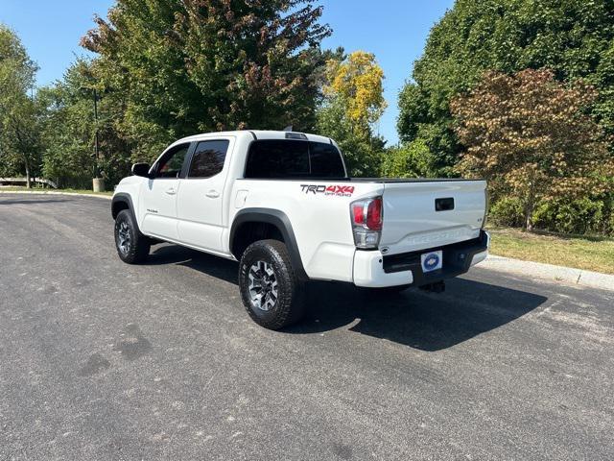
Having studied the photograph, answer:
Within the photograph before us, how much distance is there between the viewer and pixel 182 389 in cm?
307

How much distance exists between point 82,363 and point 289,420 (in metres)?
1.83

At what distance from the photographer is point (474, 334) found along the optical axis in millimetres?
4105

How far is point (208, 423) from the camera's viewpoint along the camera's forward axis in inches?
106

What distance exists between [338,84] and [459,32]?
51.6ft

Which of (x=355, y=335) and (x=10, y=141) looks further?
(x=10, y=141)

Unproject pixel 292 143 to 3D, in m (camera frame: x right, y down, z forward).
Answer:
(-0.18, -1.04, 5.20)

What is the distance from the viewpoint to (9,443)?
8.14 ft

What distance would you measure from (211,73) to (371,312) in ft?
34.7

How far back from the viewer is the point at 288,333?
409 centimetres

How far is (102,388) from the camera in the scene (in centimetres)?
307

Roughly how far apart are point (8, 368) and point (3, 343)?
59 cm

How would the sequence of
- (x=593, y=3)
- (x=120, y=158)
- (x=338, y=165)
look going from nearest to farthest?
(x=338, y=165) → (x=593, y=3) → (x=120, y=158)

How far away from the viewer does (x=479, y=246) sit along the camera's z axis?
437cm

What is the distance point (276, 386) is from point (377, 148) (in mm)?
30764

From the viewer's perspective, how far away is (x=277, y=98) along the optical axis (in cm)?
1361

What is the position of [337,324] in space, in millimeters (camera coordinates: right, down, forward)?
(303, 937, 4344)

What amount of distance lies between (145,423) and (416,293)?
363cm

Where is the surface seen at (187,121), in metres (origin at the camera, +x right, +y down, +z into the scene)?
(-4.07, -3.71, 14.77)

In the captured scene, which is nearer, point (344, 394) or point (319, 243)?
point (344, 394)

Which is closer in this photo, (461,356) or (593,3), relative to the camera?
(461,356)

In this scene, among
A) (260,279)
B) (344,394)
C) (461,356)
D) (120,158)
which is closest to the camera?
(344,394)

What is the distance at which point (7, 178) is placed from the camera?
120ft
